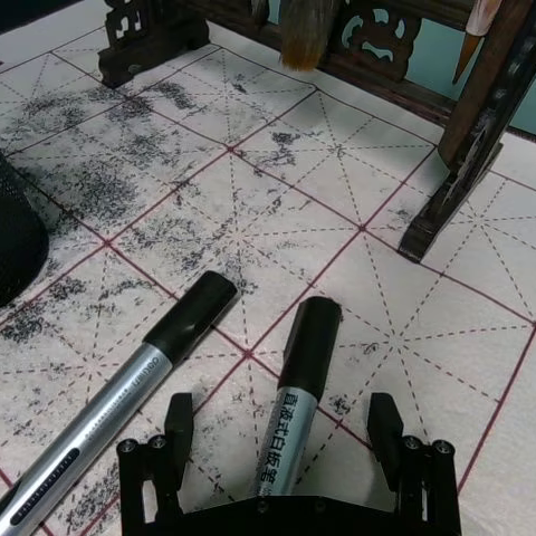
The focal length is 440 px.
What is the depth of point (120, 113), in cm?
30.9
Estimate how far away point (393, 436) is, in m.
0.14
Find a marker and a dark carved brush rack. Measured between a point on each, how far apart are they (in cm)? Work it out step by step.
Marker: at (38, 490), depth: about 15.4 cm
Dark carved brush rack: at (163, 27), depth: about 33.1 cm
Difference across the image: about 26.2 cm
Depth difference = 33.1 - 15.4 = 17.7 cm
Total distance = sqrt(difference across the image^2 + depth difference^2) = sqrt(26.2^2 + 17.7^2) = 31.6 cm
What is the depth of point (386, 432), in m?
0.14
